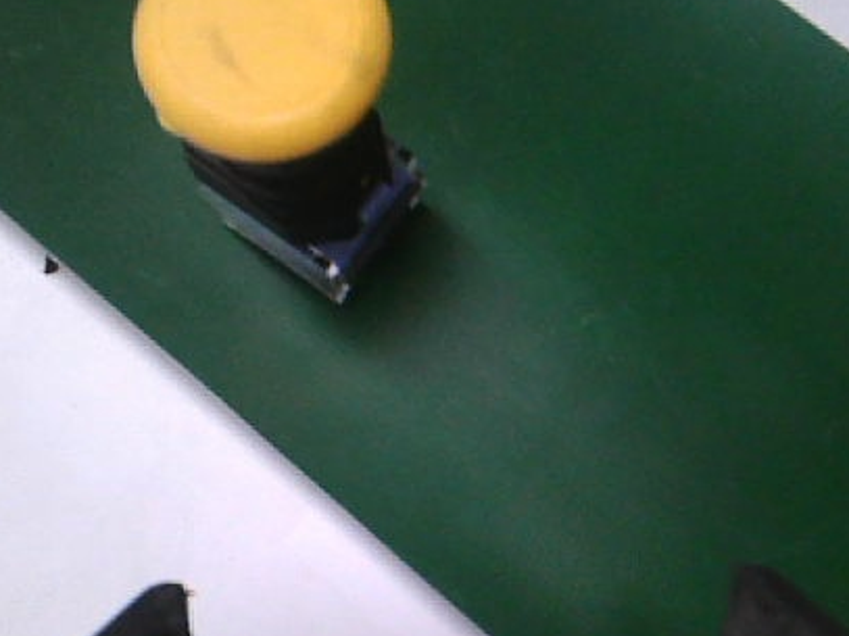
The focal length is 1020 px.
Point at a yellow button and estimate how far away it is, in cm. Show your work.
Location: (263, 19)
Edges: (134, 38), (391, 38)
Size in pixels = 391 − 134 = 257 px
True size ≈ 2.8 cm
Depth = focal length × true size ÷ size in pixels = 1020 × 2.8 ÷ 257 = 11.1 cm
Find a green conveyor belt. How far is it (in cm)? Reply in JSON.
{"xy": [714, 311], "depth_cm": 21.9}
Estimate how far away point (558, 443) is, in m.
0.213
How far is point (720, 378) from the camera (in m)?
0.216
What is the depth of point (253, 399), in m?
0.217
